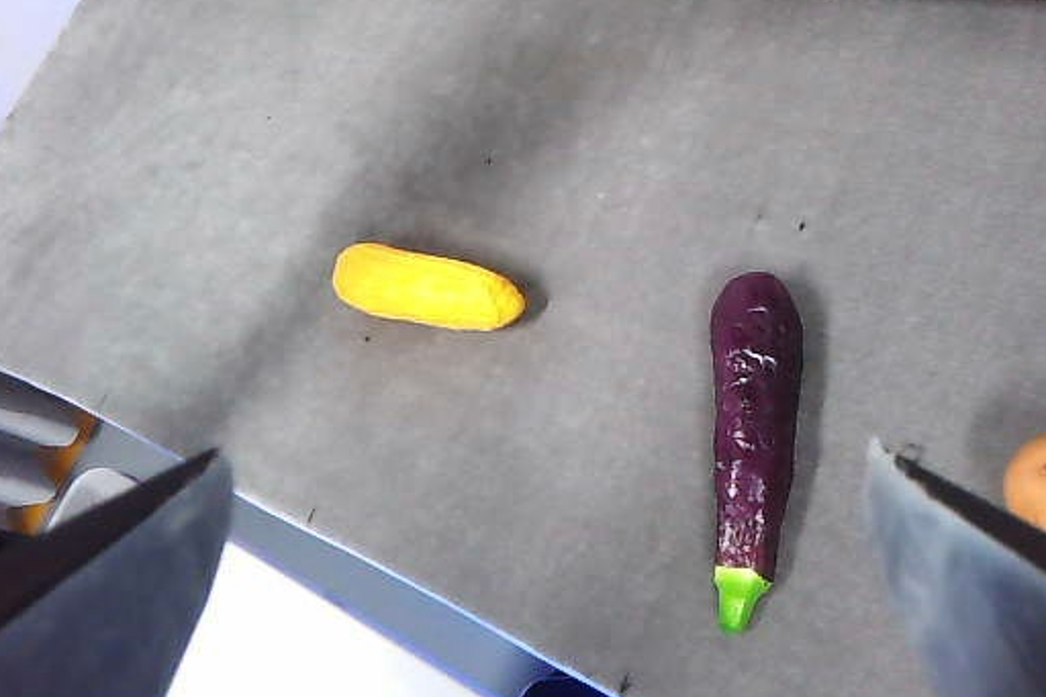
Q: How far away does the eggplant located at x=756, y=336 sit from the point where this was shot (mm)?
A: The depth is 437 mm.
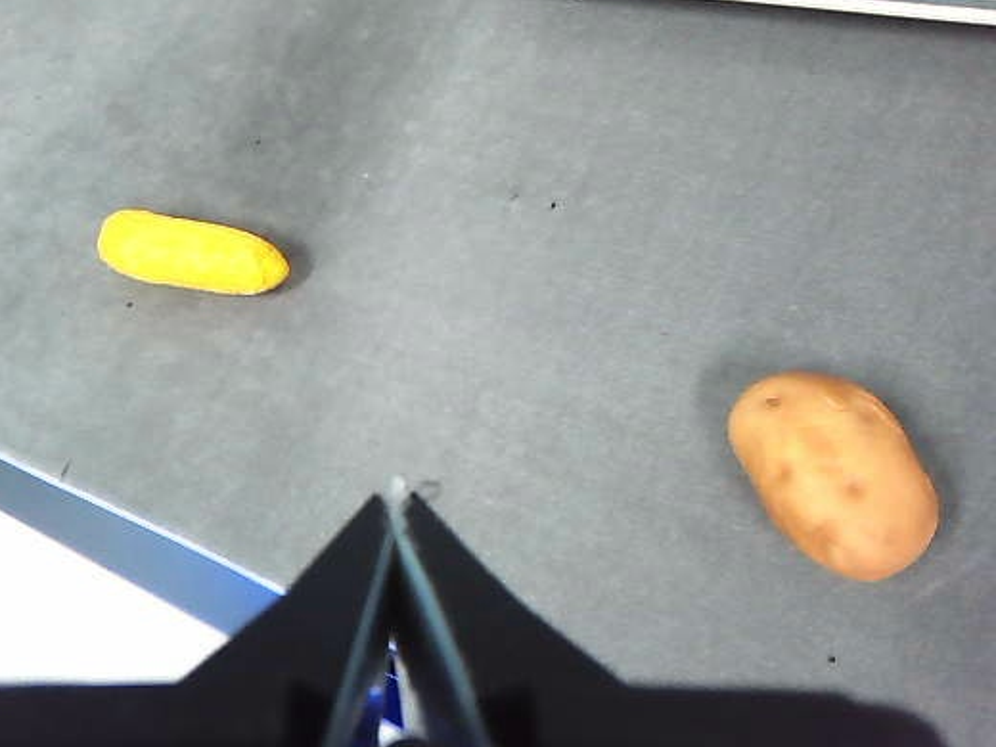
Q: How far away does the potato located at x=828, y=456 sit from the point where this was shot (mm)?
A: The depth is 340 mm.
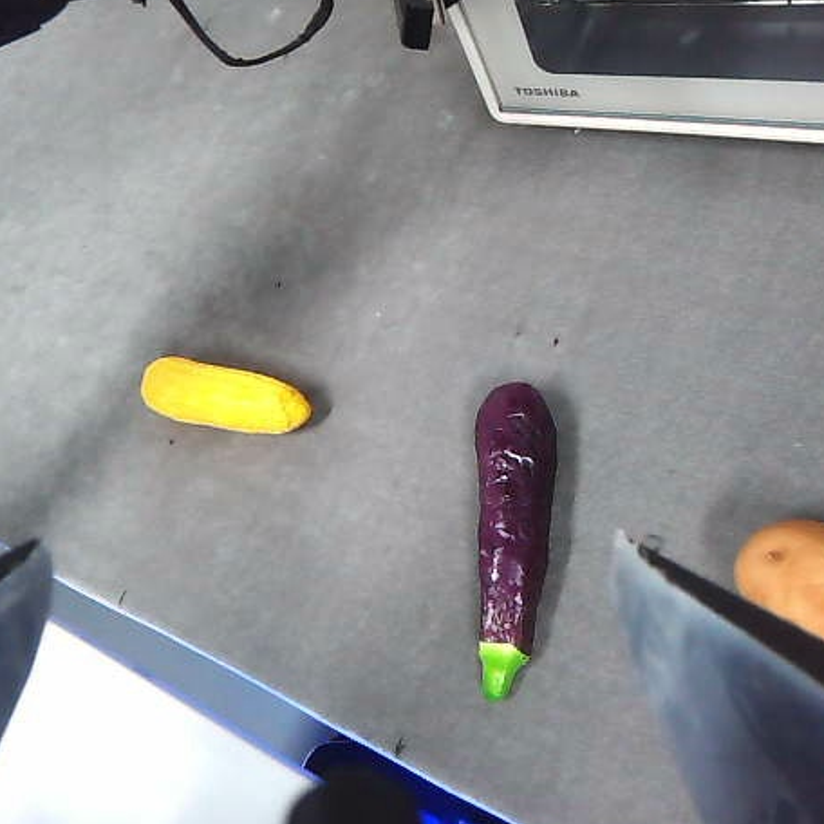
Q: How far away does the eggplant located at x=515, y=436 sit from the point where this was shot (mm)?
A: The depth is 438 mm.
